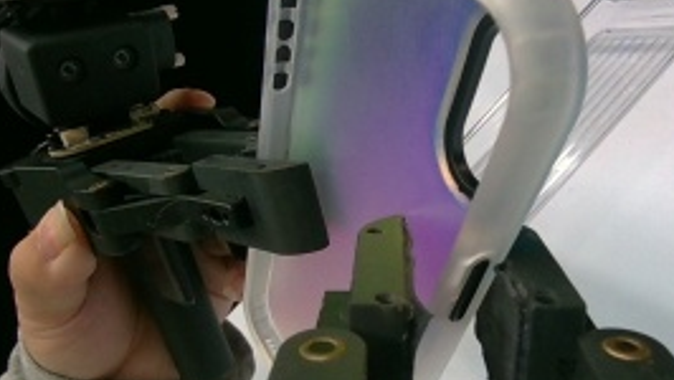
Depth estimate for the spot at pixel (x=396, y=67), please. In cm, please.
Measured from the camera, the spot at pixel (x=396, y=67) is 11.8 centimeters away.
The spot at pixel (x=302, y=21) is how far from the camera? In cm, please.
The z-distance from the camera to the spot at pixel (x=302, y=21) is 15.0 centimeters.
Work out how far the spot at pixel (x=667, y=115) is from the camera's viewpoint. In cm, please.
The camera sees the spot at pixel (x=667, y=115) at a depth of 30.8 centimeters.
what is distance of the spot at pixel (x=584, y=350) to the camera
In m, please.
The camera sees the spot at pixel (x=584, y=350) at a depth of 0.066 meters.
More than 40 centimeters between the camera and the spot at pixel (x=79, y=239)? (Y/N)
N.
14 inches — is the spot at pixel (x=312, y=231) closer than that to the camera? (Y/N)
Y.
